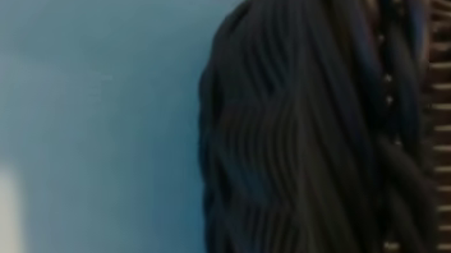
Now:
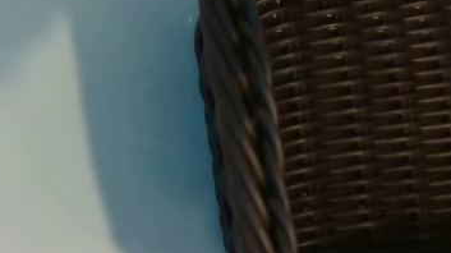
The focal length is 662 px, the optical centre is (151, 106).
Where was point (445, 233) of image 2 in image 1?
out of view
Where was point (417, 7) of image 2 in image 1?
out of view
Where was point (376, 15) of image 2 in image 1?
out of view
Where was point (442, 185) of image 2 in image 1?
out of view
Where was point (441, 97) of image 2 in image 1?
out of view
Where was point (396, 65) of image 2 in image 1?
out of view
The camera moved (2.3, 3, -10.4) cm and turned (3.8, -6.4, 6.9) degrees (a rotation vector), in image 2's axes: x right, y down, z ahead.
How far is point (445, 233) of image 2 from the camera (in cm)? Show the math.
Same point in image 1: out of view, so can't triangulate
Estimated depth ≈ 23.1 cm
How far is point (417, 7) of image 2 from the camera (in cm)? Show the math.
Same point in image 1: out of view, so can't triangulate
Estimated depth ≈ 23.1 cm
